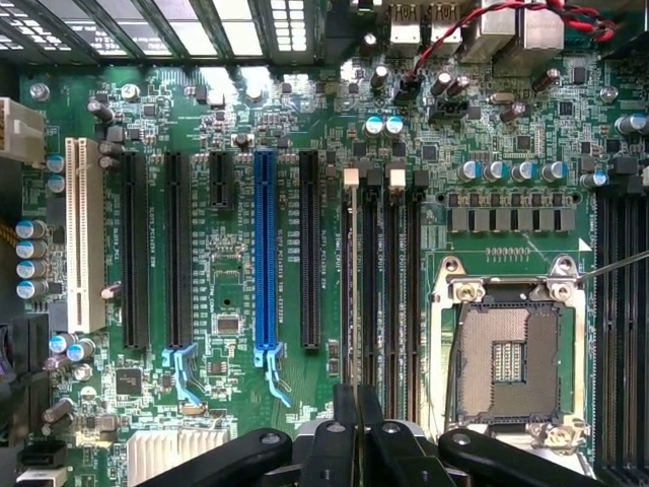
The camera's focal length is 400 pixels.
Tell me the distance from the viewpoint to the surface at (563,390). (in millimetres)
Roughly 194 mm.

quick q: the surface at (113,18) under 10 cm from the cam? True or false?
False.

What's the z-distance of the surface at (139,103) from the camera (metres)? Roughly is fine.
Roughly 0.19 m.

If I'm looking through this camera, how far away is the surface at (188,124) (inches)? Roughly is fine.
Roughly 7 in.

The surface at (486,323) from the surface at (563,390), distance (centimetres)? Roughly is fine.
Roughly 5 cm.

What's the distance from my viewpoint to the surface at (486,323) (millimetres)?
Roughly 191 mm.

